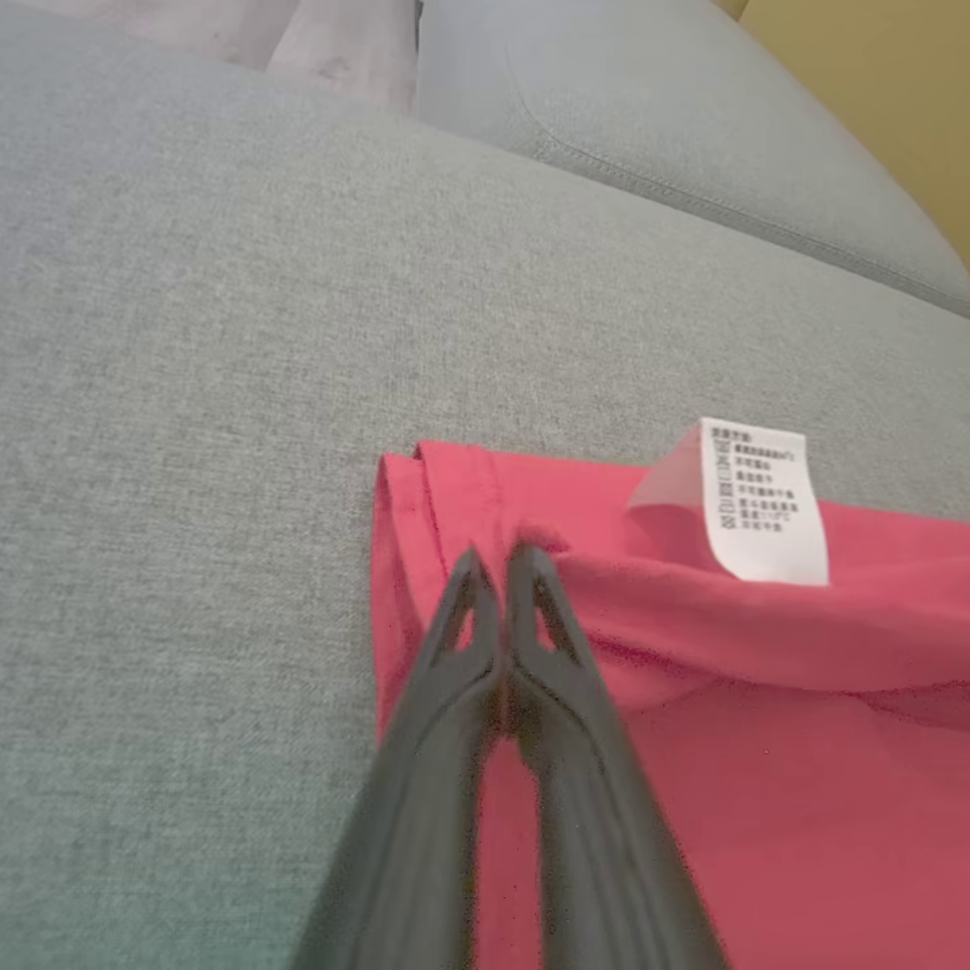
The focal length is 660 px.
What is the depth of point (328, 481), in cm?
16.2
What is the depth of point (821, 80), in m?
1.049
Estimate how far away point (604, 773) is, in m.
0.066
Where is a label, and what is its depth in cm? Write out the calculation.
Position in the image: (764, 503)
Edges: (642, 484), (821, 515)
Apparent size = sqrt((821 - 642)^2 + (515 - 484)^2) = 182 px
Actual size ≈ 3.8 cm
Distance from the camera = focal length * actual size / apparent size = 660 * 3.8 / 182 = 13.8 cm
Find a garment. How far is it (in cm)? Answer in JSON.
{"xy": [919, 755], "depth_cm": 17.3}
